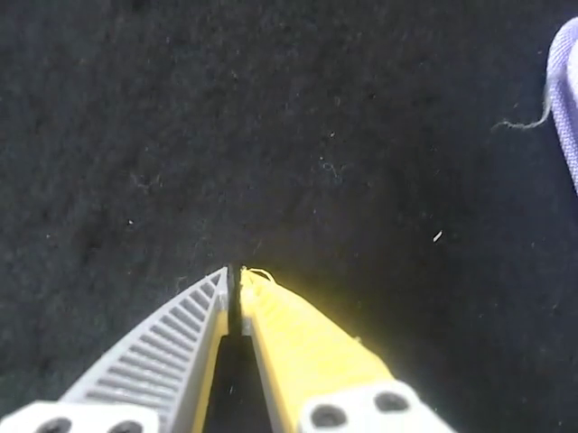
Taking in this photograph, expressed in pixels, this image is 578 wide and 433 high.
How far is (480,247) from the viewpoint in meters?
0.154

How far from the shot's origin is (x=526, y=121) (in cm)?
16.0

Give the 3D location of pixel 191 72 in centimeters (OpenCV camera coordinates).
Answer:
(-3.1, -5.0, 14.7)

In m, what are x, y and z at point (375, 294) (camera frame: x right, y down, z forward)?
(0.035, 0.030, 0.148)

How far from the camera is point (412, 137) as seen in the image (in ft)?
0.505

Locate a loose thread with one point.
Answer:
(524, 125)

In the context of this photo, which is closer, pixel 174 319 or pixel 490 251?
pixel 174 319

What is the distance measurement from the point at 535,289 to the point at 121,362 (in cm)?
14.6

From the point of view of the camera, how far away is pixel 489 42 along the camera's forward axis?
0.526ft

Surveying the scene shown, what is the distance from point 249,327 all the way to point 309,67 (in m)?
0.095

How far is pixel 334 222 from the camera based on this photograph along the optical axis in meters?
0.148

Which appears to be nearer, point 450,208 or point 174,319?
point 174,319

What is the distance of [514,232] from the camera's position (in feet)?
0.511

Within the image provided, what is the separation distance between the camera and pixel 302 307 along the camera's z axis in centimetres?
11.2

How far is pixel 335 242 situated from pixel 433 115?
6.1 centimetres

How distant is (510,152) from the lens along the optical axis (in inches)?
6.22

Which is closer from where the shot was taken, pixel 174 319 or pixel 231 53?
pixel 174 319

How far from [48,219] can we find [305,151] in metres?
0.091
